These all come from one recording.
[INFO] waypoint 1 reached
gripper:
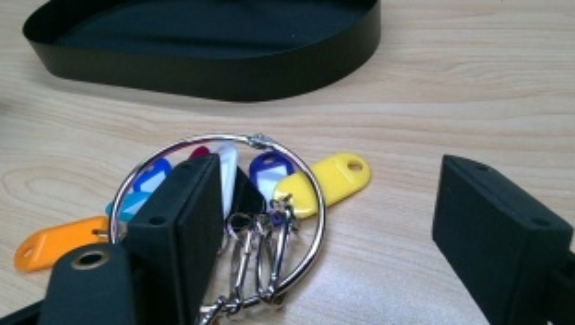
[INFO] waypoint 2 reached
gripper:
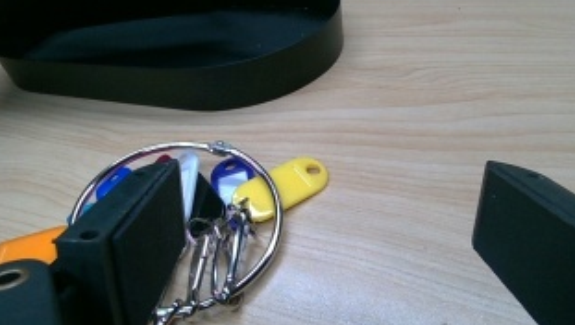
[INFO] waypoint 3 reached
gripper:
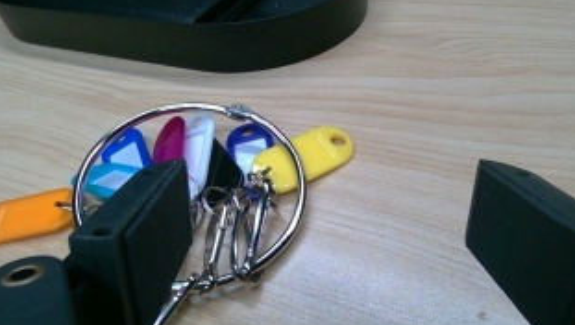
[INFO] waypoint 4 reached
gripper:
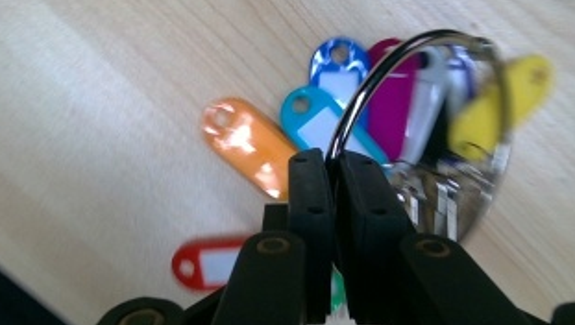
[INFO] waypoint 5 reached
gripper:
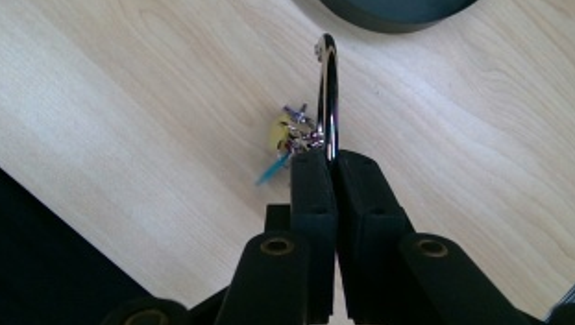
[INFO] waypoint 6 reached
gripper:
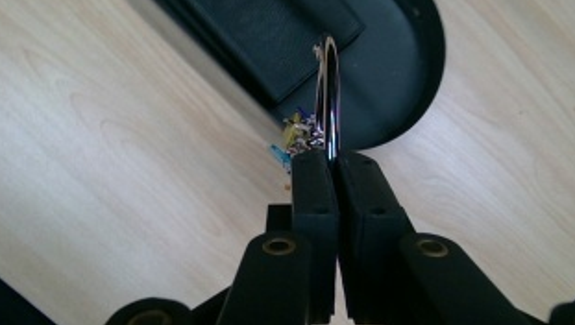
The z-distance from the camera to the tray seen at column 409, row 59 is thirty-three centimetres.
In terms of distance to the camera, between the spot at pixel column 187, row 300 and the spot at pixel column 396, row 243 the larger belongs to the spot at pixel column 187, row 300.
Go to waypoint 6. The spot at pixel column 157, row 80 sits thirty-two centimetres from the camera.
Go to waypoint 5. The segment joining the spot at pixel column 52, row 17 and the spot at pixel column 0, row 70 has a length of five centimetres.
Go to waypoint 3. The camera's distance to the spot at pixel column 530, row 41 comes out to twenty-two centimetres.
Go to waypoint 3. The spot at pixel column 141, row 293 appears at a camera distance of seven centimetres.
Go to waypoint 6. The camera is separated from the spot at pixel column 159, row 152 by thirty-two centimetres.
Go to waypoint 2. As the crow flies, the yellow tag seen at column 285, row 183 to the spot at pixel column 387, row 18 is nineteen centimetres.
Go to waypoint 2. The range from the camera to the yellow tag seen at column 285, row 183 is eighteen centimetres.
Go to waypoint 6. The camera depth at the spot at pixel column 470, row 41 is thirty-four centimetres.
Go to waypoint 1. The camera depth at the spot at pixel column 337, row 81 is twenty-five centimetres.
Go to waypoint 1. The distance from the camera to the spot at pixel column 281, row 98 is twenty-four centimetres.
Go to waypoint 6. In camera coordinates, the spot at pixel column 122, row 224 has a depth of thirty-two centimetres.
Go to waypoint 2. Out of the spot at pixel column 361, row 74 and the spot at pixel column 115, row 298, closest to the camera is the spot at pixel column 115, row 298.
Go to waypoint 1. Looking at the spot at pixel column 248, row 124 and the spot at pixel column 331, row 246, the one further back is the spot at pixel column 248, row 124.
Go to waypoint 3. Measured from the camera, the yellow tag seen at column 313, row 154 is seventeen centimetres away.
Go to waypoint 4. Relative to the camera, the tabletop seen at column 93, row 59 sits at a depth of sixteen centimetres.
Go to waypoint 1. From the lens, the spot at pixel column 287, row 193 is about seventeen centimetres away.
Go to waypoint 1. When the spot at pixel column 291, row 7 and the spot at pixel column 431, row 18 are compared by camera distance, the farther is the spot at pixel column 291, row 7.
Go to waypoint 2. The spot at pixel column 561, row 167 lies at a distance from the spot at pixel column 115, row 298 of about eighteen centimetres.
